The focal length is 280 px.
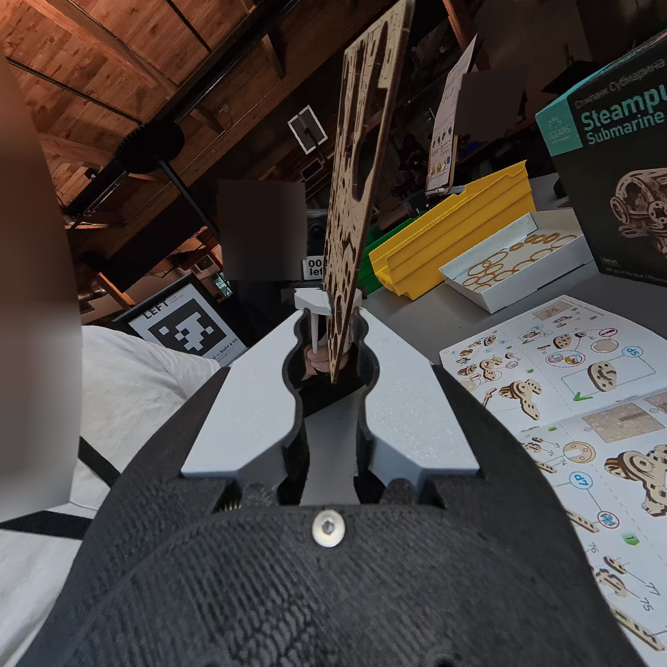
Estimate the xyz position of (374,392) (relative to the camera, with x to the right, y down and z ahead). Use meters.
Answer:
(0.012, 0.018, 0.084)

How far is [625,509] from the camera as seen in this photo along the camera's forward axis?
13.8 centimetres

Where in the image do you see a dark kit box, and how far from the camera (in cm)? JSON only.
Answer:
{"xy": [620, 173], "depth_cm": 20.7}

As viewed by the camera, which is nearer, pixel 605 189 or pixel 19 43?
pixel 605 189

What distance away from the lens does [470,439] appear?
7.0 centimetres

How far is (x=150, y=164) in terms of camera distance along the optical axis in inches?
67.59

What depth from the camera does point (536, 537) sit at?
0.052 meters

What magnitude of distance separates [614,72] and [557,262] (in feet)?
0.619

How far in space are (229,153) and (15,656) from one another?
577.1 centimetres

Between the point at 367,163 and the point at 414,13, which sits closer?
the point at 367,163

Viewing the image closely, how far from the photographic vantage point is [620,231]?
23.9 centimetres

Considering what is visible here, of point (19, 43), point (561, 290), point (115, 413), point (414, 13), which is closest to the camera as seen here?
point (561, 290)

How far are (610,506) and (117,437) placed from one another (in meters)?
0.430

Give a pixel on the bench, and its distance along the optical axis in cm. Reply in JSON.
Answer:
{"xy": [415, 317], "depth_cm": 48.4}

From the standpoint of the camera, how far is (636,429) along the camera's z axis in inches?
6.30

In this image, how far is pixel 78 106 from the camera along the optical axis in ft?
9.578

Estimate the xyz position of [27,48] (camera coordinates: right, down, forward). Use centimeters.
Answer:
(-244.6, -228.4, 224.0)

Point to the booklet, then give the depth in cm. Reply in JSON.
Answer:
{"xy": [577, 415], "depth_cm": 19.2}

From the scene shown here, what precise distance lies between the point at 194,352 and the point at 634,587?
2.960ft

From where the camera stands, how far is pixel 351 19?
12.890 feet

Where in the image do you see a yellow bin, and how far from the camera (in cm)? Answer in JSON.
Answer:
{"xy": [451, 231], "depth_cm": 50.2}
